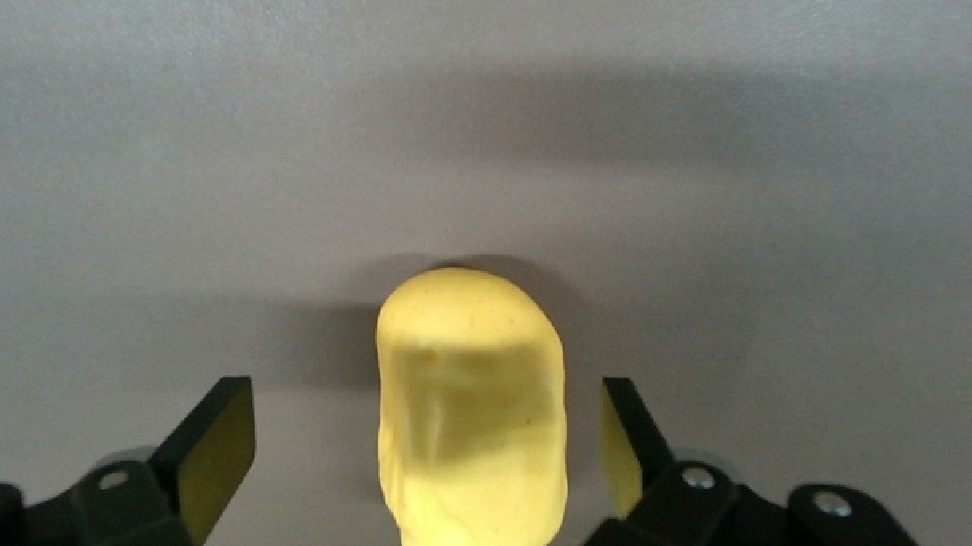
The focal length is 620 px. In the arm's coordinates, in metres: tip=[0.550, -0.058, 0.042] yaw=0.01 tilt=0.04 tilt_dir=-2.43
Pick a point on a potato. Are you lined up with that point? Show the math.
Potato: pixel (473, 428)
Spot straight below the gripper: (427, 421)
Error right in the picture ~ 0.012 m
Error up in the picture ~ 0.002 m
Picture right, in the arm's axes = (cos(yaw), sin(yaw)) = (cos(0.01), sin(0.01)) = (1.000, 0.010)
Picture up, in the arm's axes = (-sin(yaw), cos(yaw)) = (-0.010, 1.000)
Move = error right * picture right + error up * picture up = 0.012 * (1.000, 0.010) + 0.002 * (-0.010, 1.000) = (0.012, 0.002) m
Target = tip + move = (0.550, -0.058) + (0.012, 0.002) = (0.562, -0.056) m
Length of the move = sqrt(0.012**2 + 0.002**2) = 0.012 m
Lined up (within 0.02 m)? 0.012 < 0.02, so yes
